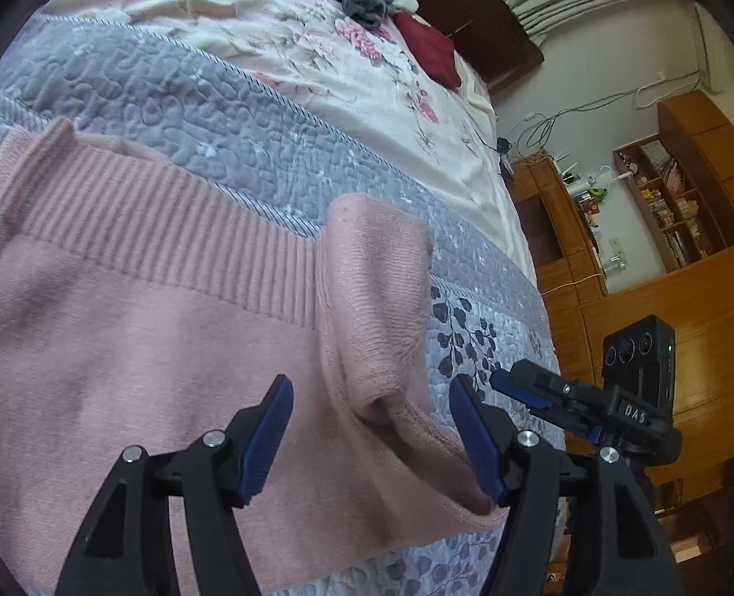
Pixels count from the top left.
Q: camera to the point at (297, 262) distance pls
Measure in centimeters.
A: 21.3cm
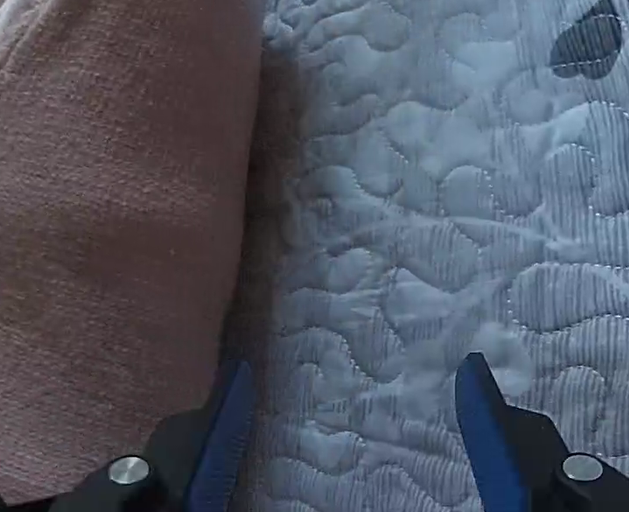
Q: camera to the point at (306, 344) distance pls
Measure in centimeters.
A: 19.6cm
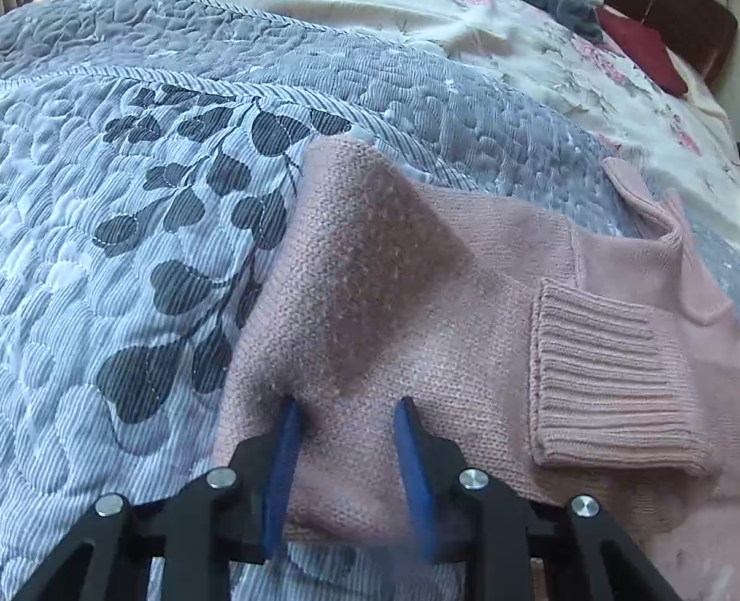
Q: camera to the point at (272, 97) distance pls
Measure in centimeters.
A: 17.3cm
